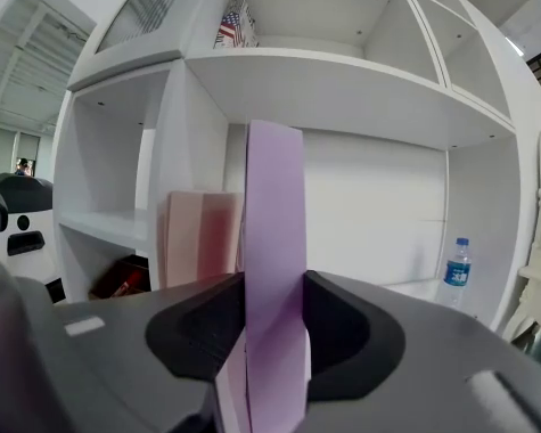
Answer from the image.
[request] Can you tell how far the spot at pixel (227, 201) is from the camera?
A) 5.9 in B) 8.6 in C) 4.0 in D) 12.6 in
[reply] B
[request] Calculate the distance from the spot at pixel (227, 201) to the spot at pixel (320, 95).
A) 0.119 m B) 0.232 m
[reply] B
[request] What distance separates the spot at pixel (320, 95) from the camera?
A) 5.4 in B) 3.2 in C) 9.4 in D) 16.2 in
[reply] C
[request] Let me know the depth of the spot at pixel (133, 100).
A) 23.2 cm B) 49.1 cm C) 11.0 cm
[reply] A
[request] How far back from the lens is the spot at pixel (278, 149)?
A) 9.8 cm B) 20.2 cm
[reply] A
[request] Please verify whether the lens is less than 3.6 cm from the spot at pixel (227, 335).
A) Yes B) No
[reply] B
